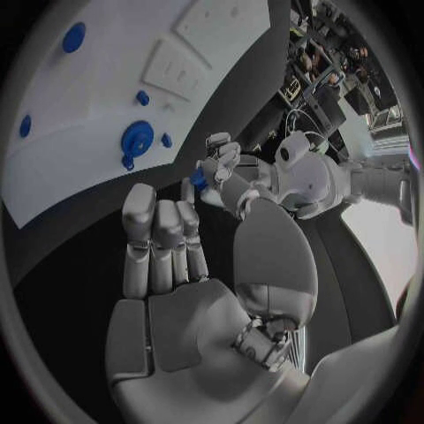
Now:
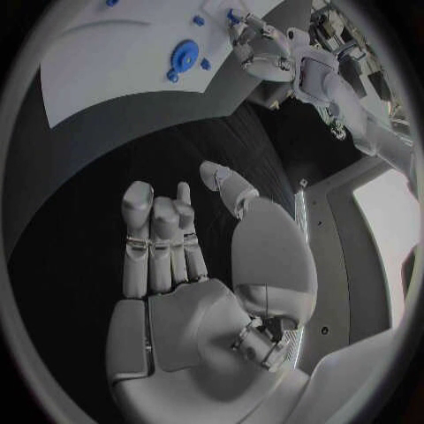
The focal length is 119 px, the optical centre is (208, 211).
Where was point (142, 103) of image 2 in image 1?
[102, 192]
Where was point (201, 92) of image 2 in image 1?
[170, 163]
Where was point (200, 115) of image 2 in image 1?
[173, 180]
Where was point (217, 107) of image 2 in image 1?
[193, 168]
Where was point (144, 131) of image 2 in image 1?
[111, 210]
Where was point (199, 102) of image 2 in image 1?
[169, 171]
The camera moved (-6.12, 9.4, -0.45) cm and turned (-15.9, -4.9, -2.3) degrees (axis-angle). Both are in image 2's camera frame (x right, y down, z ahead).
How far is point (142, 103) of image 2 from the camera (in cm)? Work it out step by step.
Match in image 1: (102, 192)
Lens distortion: too large to triangulate
Depth: about 19.5 cm
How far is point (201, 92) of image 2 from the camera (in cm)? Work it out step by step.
Match in image 1: (170, 163)
Lens distortion: too large to triangulate
Depth: about 30.4 cm
